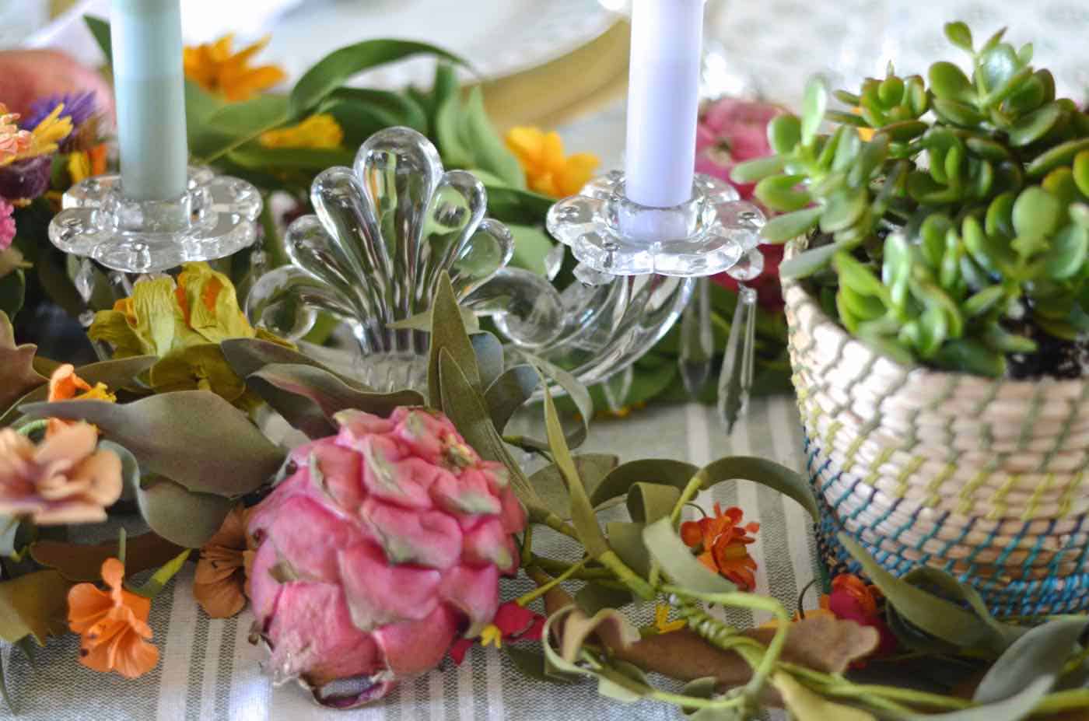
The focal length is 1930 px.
depth of the pink flower at 720,157: 97.1cm
the green leaf at 182,439 depth value: 70.0cm
more remote of the brown leaf at 734,671 and the crystal candelabra at 455,236: the crystal candelabra
sensor-to-spot at pixel 1075,352 distance: 64.3cm
